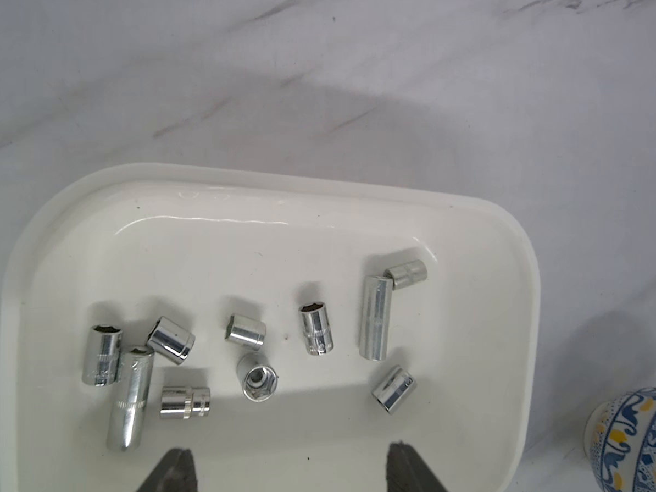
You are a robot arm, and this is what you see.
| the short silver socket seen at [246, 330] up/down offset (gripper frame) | Down: 1.8 inches. |
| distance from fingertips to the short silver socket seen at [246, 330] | 4.6 inches. |
